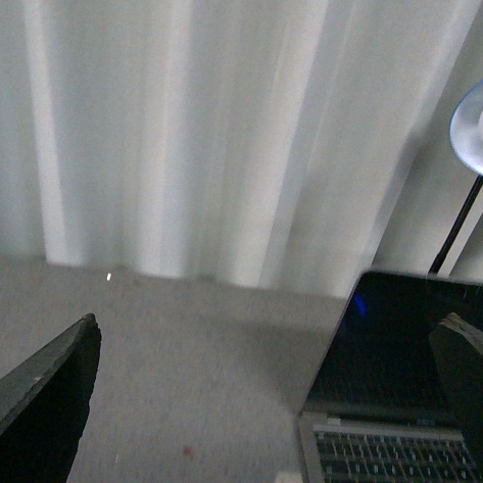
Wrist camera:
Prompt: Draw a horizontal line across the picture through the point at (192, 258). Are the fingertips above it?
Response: No.

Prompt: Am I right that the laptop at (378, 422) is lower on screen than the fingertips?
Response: Yes.

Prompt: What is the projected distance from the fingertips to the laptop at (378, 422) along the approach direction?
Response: About 21.5 centimeters.

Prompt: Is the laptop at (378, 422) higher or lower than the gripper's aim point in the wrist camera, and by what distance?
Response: 33.0 centimeters down.

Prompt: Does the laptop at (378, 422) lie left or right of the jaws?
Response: Right.

